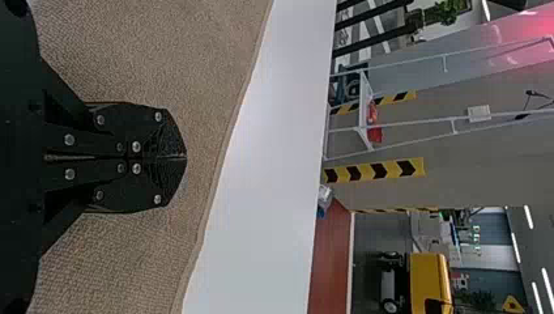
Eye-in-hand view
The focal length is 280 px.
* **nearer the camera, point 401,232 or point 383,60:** Point 383,60
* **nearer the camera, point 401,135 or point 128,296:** Point 128,296
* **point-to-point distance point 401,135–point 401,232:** 3.71 meters
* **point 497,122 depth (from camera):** 1.80 meters
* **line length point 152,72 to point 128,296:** 0.16 meters
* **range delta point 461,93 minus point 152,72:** 1.83 meters
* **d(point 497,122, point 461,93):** 0.35 meters
